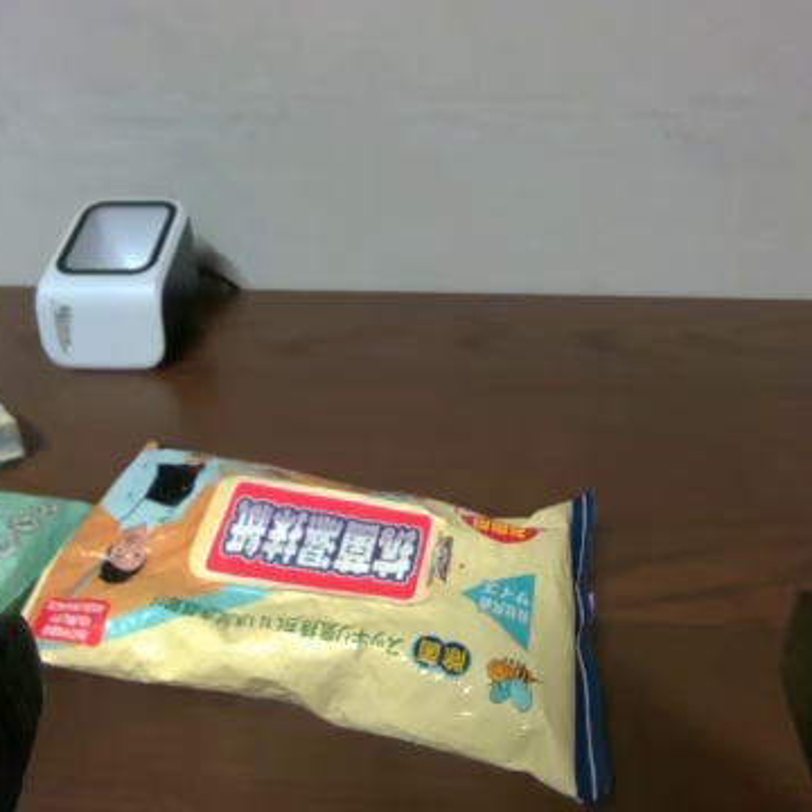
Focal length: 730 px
- hey, could you tell me where the yellow pack is compared to the gripper's fingertips? i'd like x, y, z in millimetres, with the camera's axes being x right, y down, z forward.
= -52, 30, 176
